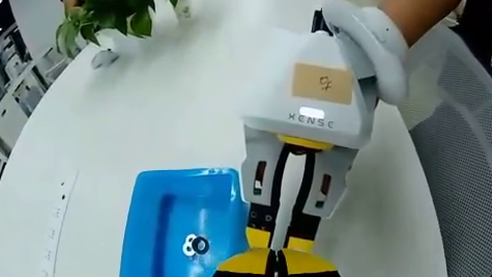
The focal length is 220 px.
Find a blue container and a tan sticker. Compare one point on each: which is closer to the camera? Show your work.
Blue container: pixel (179, 206), depth: about 24.4 cm
Tan sticker: pixel (315, 82), depth: about 8.7 cm
Compare the depths: 8.7 < 24.4
Answer: tan sticker
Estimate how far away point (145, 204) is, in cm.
21.2
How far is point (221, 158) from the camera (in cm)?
28.5
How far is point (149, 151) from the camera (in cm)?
29.6
